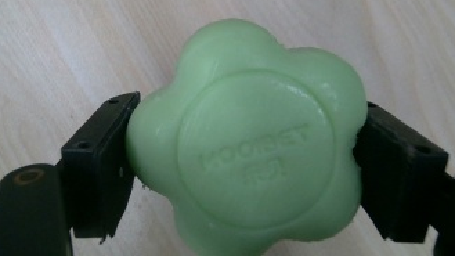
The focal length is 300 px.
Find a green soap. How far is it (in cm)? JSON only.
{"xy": [241, 134], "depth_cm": 6.2}
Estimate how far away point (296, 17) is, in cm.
15.6
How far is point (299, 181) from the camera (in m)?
0.06
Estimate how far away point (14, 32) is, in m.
0.15
